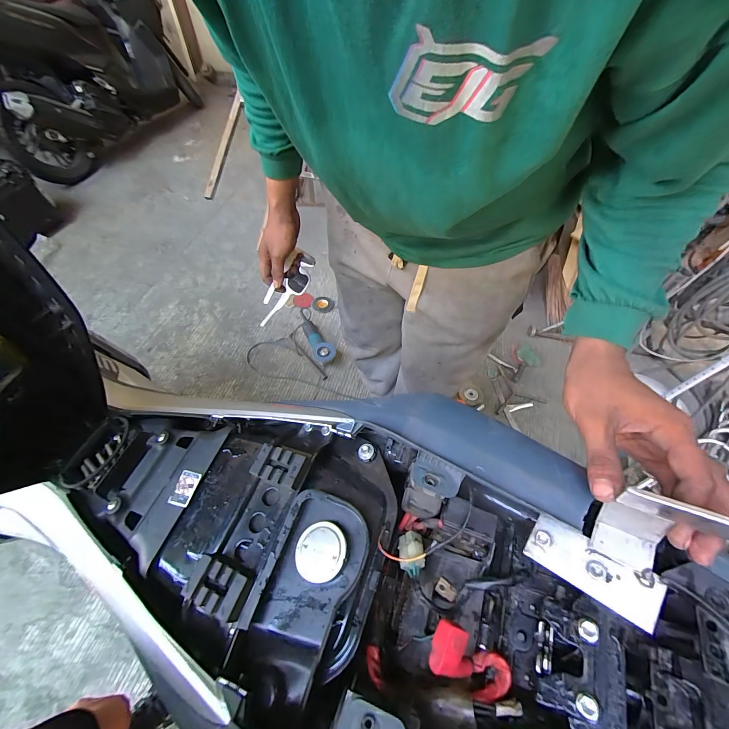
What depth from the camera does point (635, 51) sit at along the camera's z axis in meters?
0.163

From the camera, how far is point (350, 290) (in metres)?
0.677

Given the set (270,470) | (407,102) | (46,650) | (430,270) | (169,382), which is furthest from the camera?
(169,382)

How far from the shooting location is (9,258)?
1.069 ft

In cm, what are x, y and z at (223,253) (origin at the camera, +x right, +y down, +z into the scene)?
(-76.1, -59.9, 175.7)

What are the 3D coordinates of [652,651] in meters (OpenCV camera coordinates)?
(0.210, 0.209, 0.238)

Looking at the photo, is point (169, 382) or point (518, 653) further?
point (169, 382)

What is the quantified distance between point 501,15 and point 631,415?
281 millimetres

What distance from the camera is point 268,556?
33.9cm

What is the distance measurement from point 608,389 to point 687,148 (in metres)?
0.176

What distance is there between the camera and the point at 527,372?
4.569 feet

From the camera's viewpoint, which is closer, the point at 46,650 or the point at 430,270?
the point at 430,270

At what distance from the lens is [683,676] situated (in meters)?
0.222

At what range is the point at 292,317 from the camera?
1511mm

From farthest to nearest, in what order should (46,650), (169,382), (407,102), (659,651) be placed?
(169,382)
(46,650)
(659,651)
(407,102)

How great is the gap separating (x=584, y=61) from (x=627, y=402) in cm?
23.6

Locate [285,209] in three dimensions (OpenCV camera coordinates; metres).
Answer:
(-0.136, -0.265, 0.557)

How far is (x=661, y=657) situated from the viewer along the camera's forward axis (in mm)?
233

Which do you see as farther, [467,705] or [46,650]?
[46,650]

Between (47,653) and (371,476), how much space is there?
3.801ft

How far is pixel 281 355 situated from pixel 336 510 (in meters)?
1.107

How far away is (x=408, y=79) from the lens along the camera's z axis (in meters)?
0.198

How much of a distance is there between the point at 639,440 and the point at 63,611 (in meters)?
1.402
